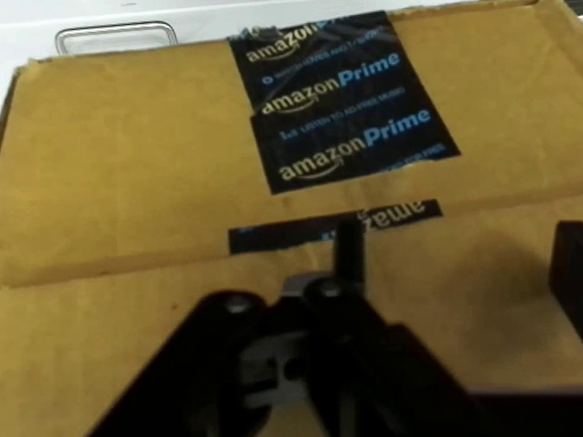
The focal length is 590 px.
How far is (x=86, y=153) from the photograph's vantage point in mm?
215

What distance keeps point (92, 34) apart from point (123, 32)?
0.091 ft

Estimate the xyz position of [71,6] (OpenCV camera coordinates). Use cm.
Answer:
(-23.4, -22.8, 65.8)

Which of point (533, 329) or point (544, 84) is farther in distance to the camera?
point (544, 84)

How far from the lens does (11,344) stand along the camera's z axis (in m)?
0.172

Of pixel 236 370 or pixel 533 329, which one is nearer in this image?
pixel 236 370

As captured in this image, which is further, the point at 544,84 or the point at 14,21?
the point at 14,21

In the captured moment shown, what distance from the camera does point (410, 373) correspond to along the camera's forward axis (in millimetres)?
91

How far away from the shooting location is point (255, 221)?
19.2cm

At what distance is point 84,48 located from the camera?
599 mm

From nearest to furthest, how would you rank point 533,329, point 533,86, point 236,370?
point 236,370, point 533,329, point 533,86

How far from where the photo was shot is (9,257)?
0.624ft

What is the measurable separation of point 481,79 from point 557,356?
113 millimetres

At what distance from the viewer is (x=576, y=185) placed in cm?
19.0

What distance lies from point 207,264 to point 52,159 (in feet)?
0.239

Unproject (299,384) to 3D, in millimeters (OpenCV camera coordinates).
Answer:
(2, 34, 122)

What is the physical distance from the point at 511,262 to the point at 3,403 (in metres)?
0.144

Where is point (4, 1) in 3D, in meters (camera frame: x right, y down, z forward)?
(-0.309, -0.237, 0.673)

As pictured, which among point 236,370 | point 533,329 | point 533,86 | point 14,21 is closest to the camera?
point 236,370

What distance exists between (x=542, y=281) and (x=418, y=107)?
0.080 meters

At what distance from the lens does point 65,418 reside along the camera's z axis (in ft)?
0.519

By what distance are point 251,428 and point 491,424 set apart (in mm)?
57

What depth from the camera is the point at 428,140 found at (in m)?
0.206
